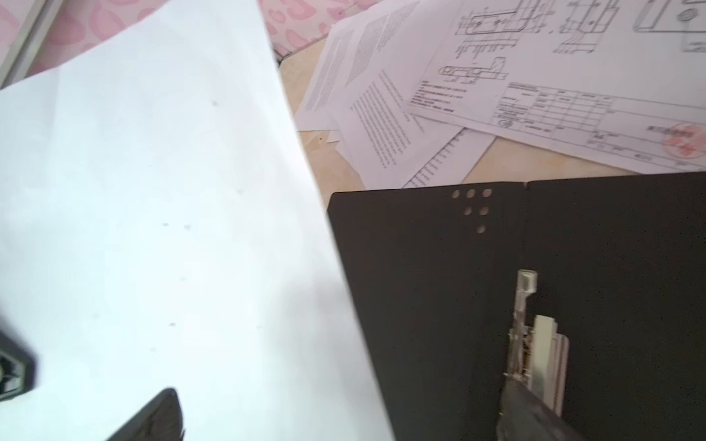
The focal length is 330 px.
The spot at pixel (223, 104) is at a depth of 13 cm.
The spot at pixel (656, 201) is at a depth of 21 cm.
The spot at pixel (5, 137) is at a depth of 16 cm.
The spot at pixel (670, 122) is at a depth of 22 cm.
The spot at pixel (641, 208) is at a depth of 21 cm.
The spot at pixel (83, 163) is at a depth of 15 cm.
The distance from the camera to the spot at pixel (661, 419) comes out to 18 cm.
